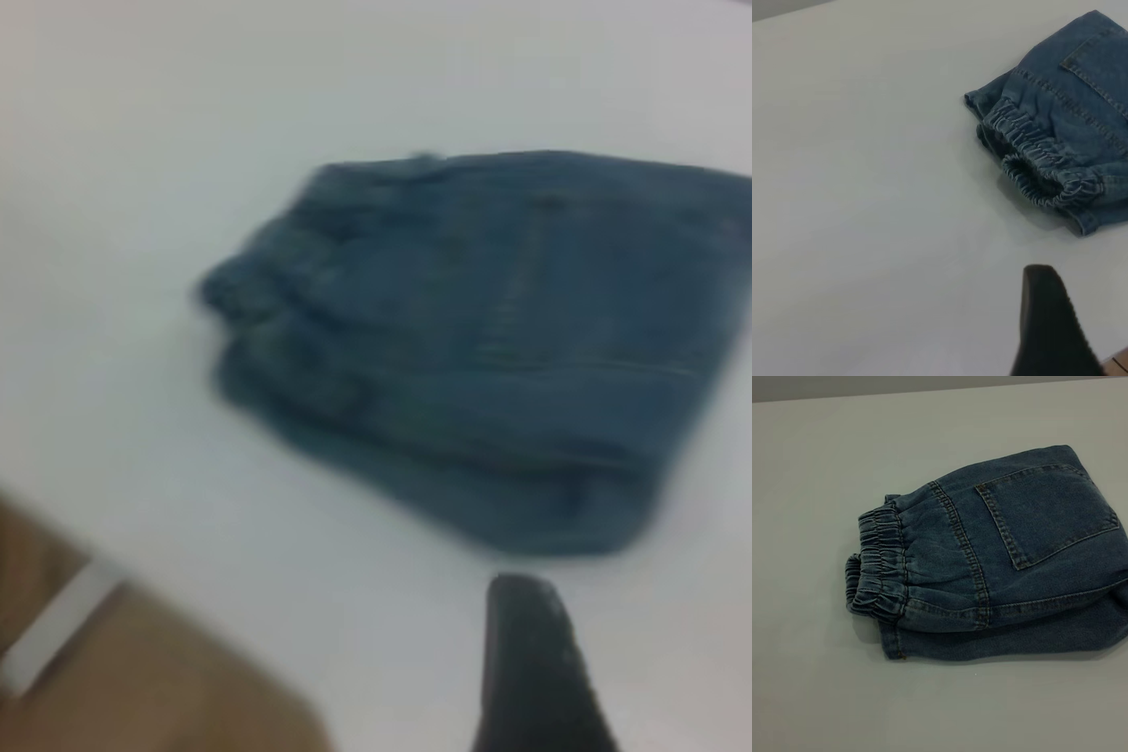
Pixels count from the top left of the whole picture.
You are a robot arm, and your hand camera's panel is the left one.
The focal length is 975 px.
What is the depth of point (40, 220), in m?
0.63
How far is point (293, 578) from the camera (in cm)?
47.0
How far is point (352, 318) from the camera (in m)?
0.52
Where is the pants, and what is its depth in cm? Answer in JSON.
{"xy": [505, 341], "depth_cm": 50.7}
